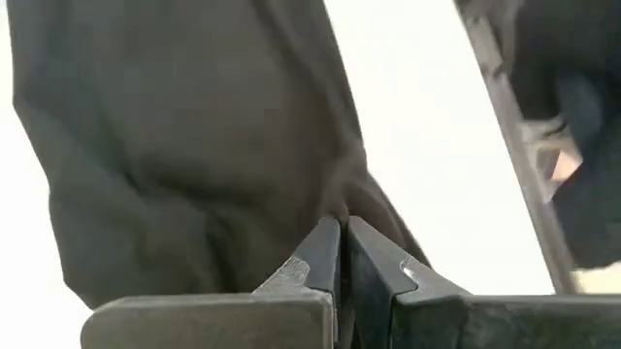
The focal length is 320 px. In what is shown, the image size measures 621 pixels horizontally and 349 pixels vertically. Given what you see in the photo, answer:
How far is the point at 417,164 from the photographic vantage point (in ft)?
0.759

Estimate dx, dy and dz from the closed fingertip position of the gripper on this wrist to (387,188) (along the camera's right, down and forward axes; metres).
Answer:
(0.043, -0.011, 0.114)

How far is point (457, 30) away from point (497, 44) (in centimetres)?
3.4

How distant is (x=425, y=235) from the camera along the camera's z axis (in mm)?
222

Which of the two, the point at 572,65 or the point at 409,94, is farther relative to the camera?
the point at 572,65

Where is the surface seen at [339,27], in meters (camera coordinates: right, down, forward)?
(0.020, -0.117, 0.244)

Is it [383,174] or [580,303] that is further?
[383,174]

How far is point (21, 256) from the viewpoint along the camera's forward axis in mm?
182

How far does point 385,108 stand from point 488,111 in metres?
0.086

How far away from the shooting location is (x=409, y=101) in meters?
0.240

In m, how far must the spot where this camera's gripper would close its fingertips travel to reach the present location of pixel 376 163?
0.126

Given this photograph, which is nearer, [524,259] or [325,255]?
[325,255]

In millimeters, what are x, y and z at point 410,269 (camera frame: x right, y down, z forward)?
(21, 20, 67)

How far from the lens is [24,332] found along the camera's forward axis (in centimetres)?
17.4

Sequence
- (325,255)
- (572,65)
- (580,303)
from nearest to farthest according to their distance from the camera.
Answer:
1. (580,303)
2. (325,255)
3. (572,65)

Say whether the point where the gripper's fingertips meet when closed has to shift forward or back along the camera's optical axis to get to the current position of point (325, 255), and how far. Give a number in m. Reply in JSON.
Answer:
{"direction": "back", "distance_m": 0.035}

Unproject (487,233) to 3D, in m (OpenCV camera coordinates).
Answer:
(0.128, 0.041, 0.229)

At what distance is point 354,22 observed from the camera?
0.247 meters

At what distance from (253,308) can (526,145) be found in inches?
10.83

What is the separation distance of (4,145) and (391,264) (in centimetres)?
24.4

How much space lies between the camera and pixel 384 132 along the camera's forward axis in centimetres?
23.2

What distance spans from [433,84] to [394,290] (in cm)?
22.3

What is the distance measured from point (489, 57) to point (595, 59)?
560 mm

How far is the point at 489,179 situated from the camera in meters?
0.238

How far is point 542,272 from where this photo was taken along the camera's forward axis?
0.751 feet

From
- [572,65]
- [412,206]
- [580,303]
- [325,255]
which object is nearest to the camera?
[580,303]

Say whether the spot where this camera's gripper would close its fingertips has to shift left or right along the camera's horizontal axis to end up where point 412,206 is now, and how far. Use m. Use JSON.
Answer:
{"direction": "right", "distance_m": 0.061}
